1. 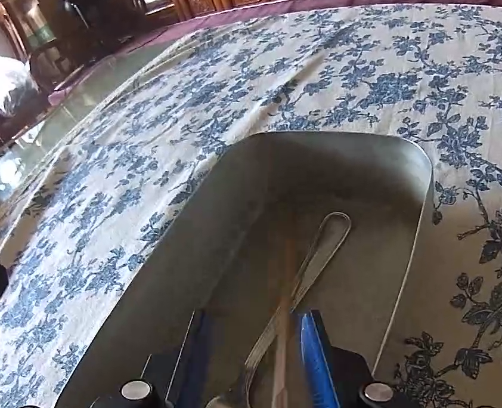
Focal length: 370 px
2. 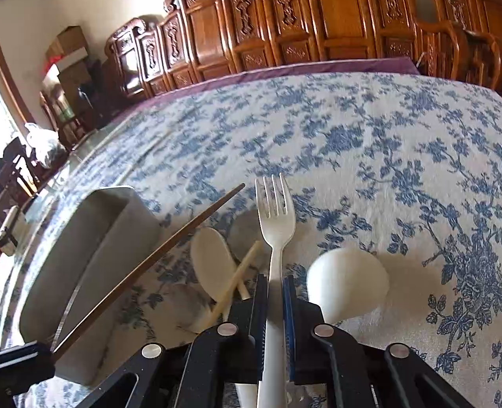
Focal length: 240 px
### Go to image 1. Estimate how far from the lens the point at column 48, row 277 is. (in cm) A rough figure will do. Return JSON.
{"estimate_cm": 29}

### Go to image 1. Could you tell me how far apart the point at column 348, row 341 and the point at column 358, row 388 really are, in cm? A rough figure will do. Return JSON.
{"estimate_cm": 9}

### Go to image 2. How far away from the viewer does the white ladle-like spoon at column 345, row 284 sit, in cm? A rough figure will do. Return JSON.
{"estimate_cm": 13}

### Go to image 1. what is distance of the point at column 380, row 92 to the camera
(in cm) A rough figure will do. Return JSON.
{"estimate_cm": 31}

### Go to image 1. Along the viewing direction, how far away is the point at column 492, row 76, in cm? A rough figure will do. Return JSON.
{"estimate_cm": 28}

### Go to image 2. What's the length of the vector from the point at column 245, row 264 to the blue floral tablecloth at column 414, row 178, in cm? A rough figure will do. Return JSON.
{"estimate_cm": 18}

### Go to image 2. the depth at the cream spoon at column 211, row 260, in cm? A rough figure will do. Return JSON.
{"estimate_cm": 18}

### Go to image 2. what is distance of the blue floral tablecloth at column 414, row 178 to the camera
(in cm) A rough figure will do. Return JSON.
{"estimate_cm": 19}

